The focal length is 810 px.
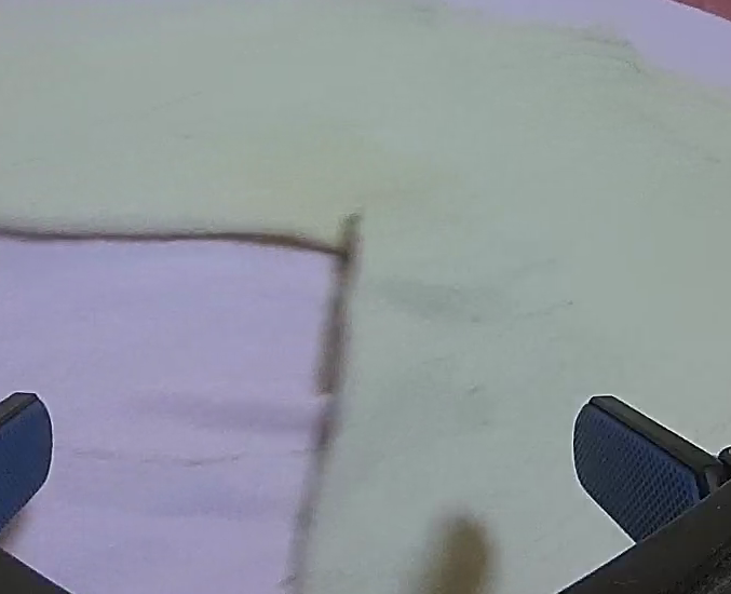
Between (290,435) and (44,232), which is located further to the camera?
(44,232)

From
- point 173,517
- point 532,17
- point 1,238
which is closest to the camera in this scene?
point 173,517

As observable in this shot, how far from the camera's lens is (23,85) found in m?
0.245

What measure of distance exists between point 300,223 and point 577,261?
84 mm

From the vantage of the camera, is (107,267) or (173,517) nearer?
(173,517)

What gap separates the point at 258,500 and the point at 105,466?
0.110 ft

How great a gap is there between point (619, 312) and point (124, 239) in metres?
0.142

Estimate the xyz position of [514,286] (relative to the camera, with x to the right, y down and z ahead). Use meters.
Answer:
(0.042, -0.003, 0.229)

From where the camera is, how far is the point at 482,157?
26.9 centimetres

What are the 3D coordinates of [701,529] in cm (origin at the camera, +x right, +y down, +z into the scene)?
(3.7, 2.6, 8.3)

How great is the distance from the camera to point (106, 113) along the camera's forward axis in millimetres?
245

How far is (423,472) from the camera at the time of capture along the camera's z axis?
0.592ft

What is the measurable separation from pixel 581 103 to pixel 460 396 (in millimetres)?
163

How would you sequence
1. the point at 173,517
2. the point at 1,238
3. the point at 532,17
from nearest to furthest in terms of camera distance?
the point at 173,517 → the point at 1,238 → the point at 532,17

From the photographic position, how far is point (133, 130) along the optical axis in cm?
24.2

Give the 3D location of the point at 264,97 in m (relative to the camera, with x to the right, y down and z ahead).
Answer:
(-0.034, -0.067, 0.266)

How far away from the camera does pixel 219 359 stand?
0.193m

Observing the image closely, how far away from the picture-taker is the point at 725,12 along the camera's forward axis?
47.62 inches

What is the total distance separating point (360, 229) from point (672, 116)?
169mm

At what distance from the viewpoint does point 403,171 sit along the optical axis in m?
0.253

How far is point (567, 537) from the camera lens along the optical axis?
0.176m

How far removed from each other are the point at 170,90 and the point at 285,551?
0.532ft
